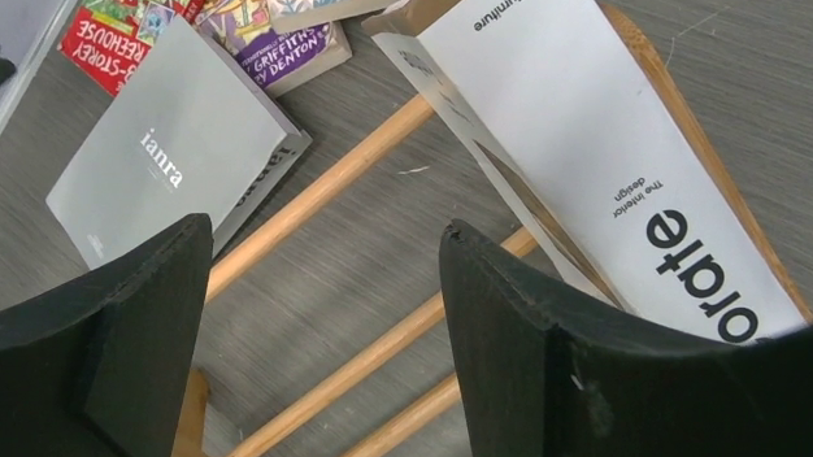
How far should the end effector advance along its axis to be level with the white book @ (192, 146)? roughly 21.5 centimeters
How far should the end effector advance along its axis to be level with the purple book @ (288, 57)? roughly 28.0 centimeters
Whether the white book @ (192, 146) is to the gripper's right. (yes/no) no
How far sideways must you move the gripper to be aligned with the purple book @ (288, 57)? left by 3.3 centimeters
